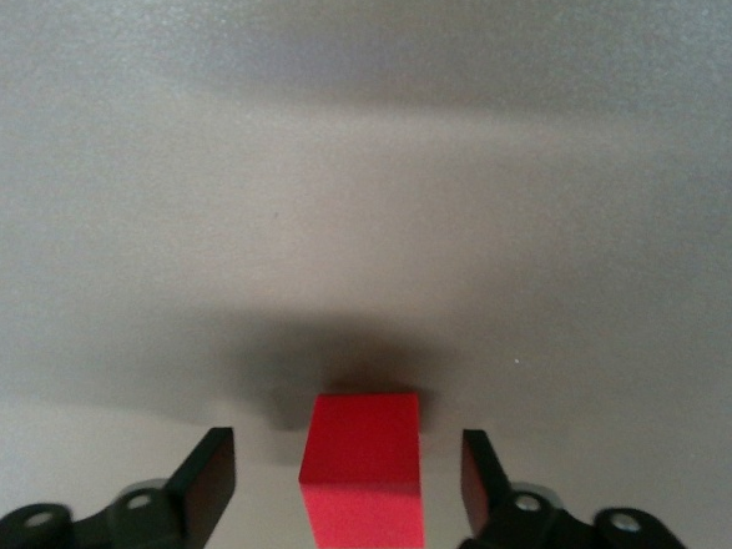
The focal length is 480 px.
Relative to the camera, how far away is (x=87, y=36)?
0.363ft

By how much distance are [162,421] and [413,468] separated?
9.3cm

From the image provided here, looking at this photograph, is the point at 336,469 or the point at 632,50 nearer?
the point at 632,50

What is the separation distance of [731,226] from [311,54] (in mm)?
110

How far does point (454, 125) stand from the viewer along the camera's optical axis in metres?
0.113

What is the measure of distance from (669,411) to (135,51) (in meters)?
0.179

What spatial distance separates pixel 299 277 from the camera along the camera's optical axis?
5.38 inches

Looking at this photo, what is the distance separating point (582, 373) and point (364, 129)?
9.7 cm

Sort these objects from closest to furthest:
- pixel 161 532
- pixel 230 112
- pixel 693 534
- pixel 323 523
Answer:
pixel 161 532 < pixel 230 112 < pixel 323 523 < pixel 693 534

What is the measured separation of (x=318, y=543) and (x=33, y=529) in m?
0.074

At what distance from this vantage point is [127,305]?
14.6cm

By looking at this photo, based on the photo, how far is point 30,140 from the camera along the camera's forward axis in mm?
123

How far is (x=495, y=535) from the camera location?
9.2cm

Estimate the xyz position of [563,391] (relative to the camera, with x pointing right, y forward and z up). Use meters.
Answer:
(0.061, 0.148, -0.036)

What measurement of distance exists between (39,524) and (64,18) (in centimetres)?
10.9

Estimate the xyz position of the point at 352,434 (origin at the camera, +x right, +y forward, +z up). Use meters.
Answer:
(-0.004, 0.143, -0.048)

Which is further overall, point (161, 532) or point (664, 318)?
point (664, 318)

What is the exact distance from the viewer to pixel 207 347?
15.2cm

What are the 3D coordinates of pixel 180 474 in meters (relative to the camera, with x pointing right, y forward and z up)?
(-0.048, 0.124, -0.052)

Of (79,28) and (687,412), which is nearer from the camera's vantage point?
(79,28)

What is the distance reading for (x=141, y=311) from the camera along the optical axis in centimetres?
14.7

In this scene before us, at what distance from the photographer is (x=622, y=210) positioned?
11.9 centimetres

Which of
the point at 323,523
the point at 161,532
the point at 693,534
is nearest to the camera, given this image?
the point at 161,532
